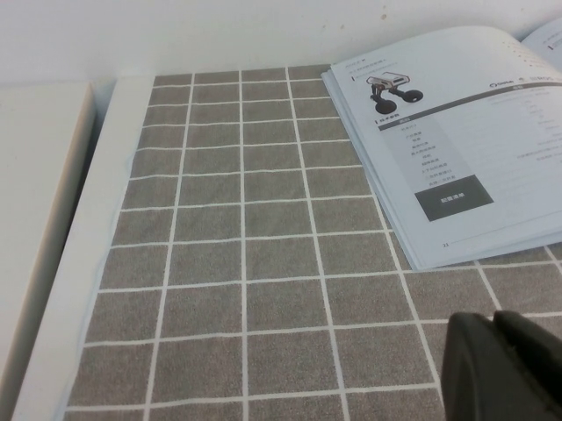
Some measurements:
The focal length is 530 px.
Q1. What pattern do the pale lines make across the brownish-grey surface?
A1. a grid of rectangles

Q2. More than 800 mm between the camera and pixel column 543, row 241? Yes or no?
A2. No.

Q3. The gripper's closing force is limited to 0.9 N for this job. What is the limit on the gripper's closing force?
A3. The closing force is limited to 0.9 N.

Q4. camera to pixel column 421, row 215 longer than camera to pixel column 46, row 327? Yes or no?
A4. Yes.

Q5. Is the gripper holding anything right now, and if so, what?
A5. nothing visible

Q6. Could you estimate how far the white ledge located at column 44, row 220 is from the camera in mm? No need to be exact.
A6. Roughly 392 mm from the viewpoint.

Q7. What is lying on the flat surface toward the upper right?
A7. an open printed booklet

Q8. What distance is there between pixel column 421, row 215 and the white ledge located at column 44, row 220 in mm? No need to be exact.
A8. Roughly 271 mm in a straight line.

